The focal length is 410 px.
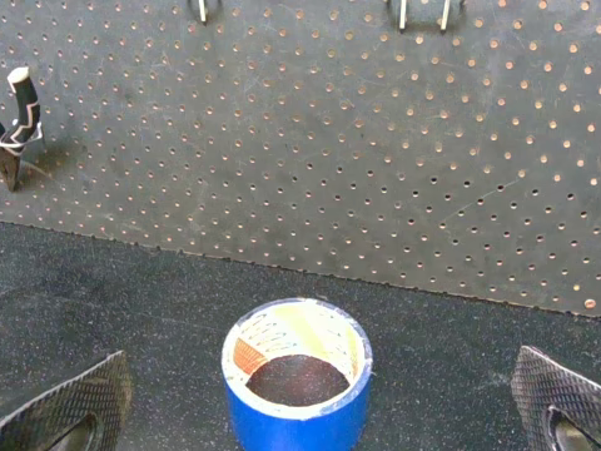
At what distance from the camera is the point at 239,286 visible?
0.376 m

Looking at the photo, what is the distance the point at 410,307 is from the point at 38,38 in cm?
40.5

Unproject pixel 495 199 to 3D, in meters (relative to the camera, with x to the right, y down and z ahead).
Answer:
(0.154, -0.020, 0.315)

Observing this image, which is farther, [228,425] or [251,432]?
[228,425]

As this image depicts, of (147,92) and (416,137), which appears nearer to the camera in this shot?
(416,137)

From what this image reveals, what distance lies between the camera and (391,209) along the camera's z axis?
34.4cm

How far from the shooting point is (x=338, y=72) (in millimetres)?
314

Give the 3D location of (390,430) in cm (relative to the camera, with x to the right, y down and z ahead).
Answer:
(5.6, 12.7, 25.0)

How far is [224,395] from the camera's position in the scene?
275mm

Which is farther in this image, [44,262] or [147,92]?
[44,262]

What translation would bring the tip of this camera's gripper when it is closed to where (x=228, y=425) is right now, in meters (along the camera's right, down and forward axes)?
(-0.050, 0.093, 0.157)

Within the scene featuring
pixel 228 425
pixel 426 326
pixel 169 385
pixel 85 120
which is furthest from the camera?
pixel 85 120

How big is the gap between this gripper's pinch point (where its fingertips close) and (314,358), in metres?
0.211

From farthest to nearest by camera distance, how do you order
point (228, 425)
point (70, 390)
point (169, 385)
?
point (169, 385), point (228, 425), point (70, 390)

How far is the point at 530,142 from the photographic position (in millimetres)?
293

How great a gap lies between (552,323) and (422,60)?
0.236 m

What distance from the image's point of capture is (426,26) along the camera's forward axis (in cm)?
28.5

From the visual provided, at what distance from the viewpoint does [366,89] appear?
312 millimetres

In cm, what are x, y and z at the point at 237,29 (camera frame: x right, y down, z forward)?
(-4.9, -15.3, 32.4)

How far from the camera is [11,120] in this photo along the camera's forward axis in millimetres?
420

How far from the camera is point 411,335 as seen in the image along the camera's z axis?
318mm

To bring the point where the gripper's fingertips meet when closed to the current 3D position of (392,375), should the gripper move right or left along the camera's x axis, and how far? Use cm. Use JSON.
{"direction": "right", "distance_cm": 6.0}

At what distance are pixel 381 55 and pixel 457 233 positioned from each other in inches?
6.06

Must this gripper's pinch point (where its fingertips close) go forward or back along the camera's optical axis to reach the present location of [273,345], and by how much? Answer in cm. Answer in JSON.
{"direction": "forward", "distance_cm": 19.2}

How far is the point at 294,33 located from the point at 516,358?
11.68 inches

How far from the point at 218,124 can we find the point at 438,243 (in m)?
0.215

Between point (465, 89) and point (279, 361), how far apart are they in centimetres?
23.9
